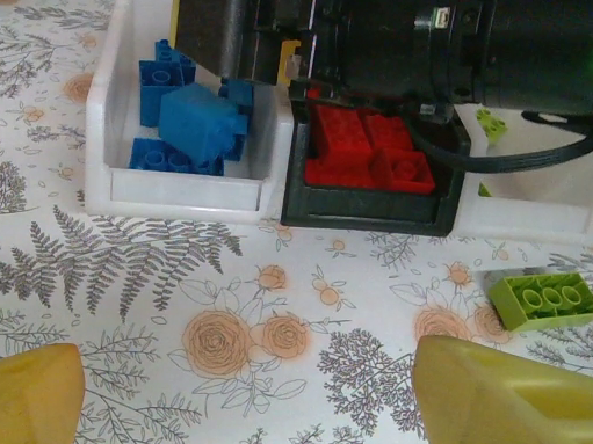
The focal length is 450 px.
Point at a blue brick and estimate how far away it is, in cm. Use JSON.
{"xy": [201, 124], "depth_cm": 29.8}
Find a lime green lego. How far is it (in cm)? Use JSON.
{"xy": [541, 301], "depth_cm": 29.4}
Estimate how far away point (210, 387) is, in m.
0.246
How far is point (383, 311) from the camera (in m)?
0.294
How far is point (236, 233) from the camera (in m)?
0.312
